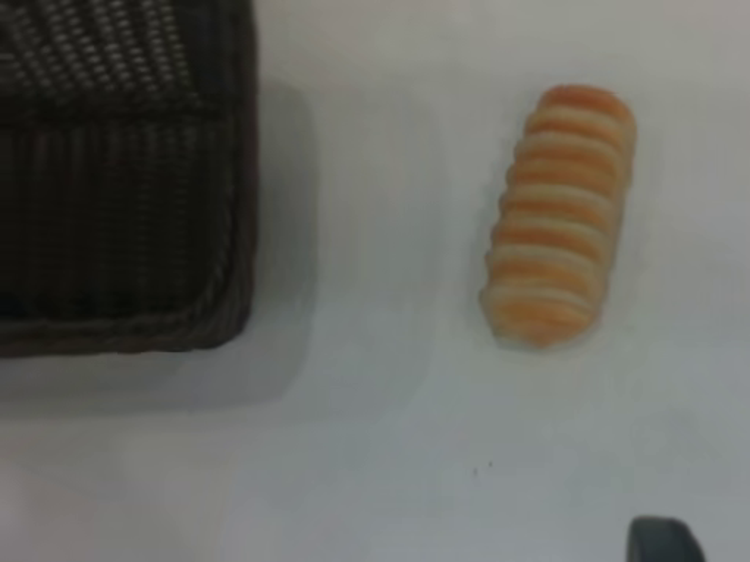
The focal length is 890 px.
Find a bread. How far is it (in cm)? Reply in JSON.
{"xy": [555, 234], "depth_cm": 44.3}
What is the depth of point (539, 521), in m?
0.442
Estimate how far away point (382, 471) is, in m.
0.456
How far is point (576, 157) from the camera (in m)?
0.456
